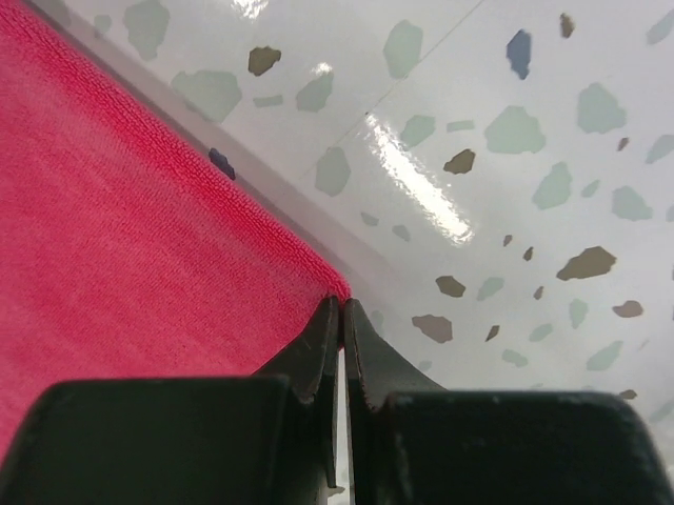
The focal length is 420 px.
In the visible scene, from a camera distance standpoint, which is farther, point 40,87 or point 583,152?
point 583,152

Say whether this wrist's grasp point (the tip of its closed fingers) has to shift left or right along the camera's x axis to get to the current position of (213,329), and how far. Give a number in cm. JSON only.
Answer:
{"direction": "left", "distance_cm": 5.2}

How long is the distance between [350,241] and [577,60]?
0.353 feet

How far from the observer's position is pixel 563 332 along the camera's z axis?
0.618ft

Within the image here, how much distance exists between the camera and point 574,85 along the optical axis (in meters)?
0.153

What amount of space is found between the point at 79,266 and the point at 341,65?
0.412ft

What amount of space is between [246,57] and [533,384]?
18.9cm

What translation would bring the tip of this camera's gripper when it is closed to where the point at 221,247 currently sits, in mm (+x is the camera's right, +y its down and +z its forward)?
(-45, -22, 6)

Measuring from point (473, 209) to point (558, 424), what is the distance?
0.472ft

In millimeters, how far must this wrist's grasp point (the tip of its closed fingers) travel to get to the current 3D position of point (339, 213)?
39

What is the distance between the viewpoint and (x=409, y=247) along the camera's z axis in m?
0.171

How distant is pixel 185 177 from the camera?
147 millimetres

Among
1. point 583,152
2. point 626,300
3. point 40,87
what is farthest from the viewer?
point 626,300

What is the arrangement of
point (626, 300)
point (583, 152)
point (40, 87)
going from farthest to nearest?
point (626, 300)
point (583, 152)
point (40, 87)

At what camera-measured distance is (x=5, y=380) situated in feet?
0.593

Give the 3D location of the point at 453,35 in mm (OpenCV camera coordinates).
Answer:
(38, -79, 145)

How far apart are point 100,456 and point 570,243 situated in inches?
7.24

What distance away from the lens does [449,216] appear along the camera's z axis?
0.550 ft

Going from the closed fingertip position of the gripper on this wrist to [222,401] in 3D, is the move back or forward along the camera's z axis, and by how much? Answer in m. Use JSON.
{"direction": "back", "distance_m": 0.117}

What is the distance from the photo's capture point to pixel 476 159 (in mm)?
160

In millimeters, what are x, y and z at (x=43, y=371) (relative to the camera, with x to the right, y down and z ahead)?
(-131, 49, 178)

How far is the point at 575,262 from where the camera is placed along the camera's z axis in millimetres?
177

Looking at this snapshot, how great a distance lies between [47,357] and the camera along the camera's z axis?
0.175m

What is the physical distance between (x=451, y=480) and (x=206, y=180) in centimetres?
13.8

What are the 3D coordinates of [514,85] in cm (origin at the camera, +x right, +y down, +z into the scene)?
(6.2, -6.4, 15.2)

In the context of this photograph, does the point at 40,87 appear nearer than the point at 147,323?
Yes

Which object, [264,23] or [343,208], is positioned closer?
[264,23]
